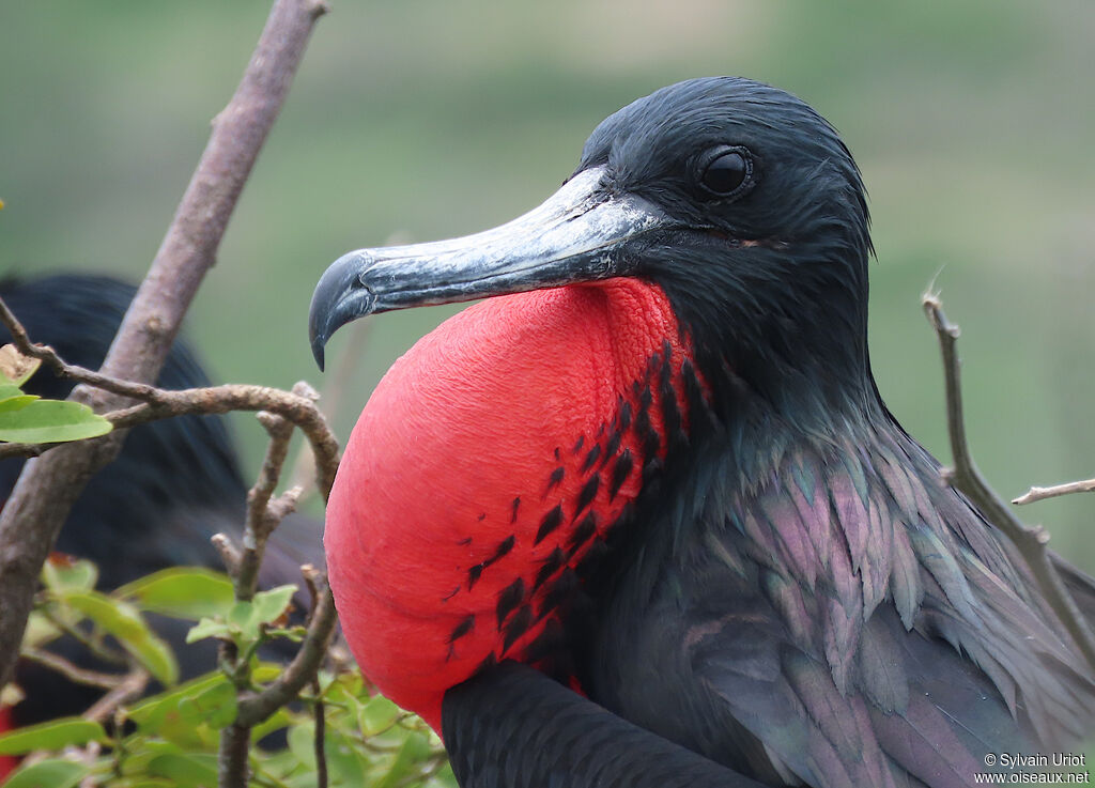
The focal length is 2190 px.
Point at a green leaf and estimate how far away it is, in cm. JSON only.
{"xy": [182, 592], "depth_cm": 75.2}
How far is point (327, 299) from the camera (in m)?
0.680
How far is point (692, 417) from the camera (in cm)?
71.4
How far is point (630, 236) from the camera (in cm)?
69.4
